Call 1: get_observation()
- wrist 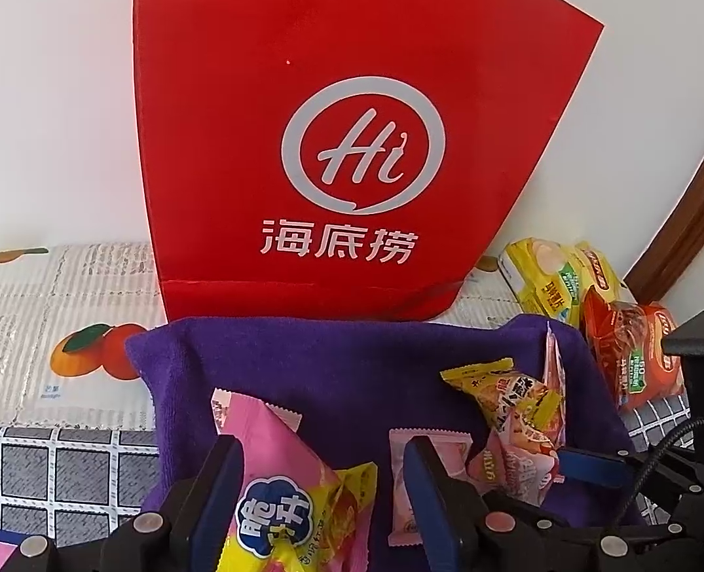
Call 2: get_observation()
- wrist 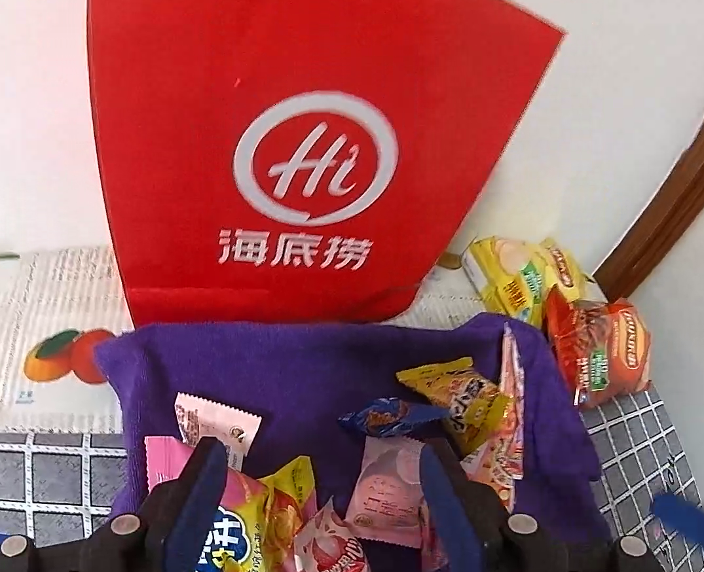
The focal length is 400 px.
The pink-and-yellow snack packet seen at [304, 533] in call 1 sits fourteen centimetres from the camera.
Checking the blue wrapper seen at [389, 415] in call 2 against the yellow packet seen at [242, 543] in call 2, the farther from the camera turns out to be the blue wrapper.
